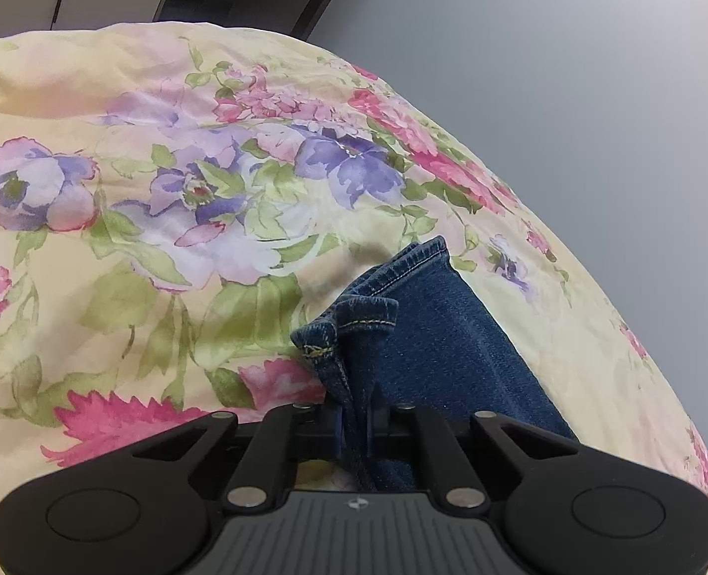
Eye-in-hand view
> what depth is the pale yellow floral bedspread located at (106, 247) at
Answer in a sentence.
The pale yellow floral bedspread located at (106, 247) sits about 0.139 m away.
> Tell me by how much point (131, 169) is farther from the camera than point (172, 359). Tell me briefly.
About 0.032 m.
> farther from camera: point (643, 159) or point (198, 334)? Tell me briefly.
Looks like point (643, 159).
> I'd like to know which is nearer the camera: point (436, 39) or point (162, 155). Answer in a sentence.
The nearer one is point (162, 155).
> what is distance of point (580, 547) to the camera
Tell me briefly.
About 0.040 m from the camera.
